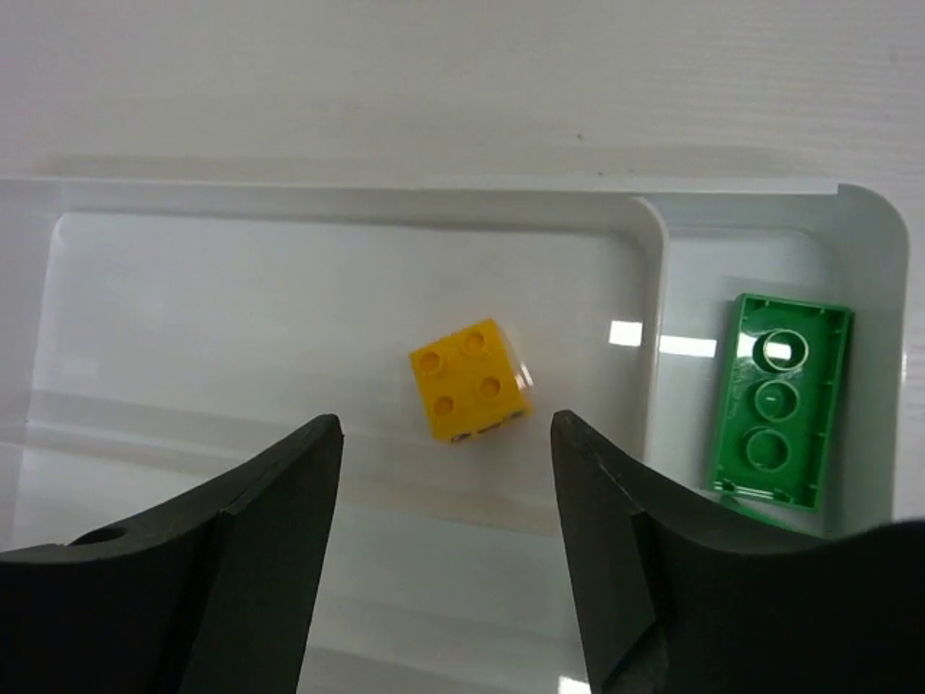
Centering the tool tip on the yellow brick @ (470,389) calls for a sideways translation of 0.7 cm right.
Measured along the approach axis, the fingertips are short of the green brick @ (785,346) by 3.5 cm.
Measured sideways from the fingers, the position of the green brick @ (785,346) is 10.6 cm right.
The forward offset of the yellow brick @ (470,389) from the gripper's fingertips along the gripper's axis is 2.9 cm.
